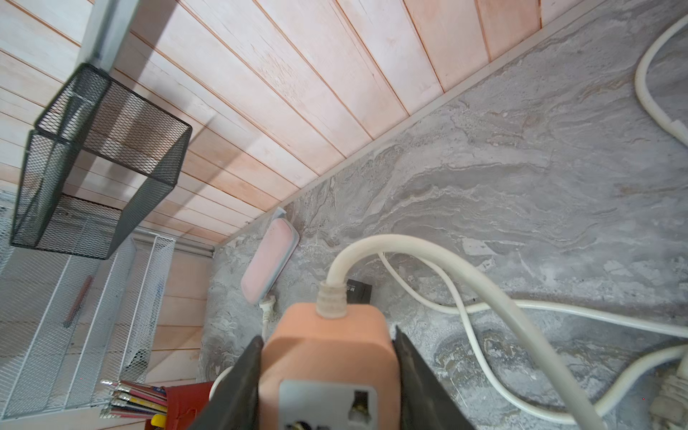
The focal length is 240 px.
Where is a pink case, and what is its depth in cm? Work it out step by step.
Pixel: (280, 239)
Edge pixels: (248, 301), (289, 222)
Apparent size = √((289 − 248)² + (301 − 222)²) = 89 px
Real size ≈ 17.5 cm
Distance from the camera = focal length × real size / apparent size = 240 × 17.5 / 89 = 47.2 cm
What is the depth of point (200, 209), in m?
0.620
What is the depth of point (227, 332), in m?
0.580
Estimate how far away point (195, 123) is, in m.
0.427
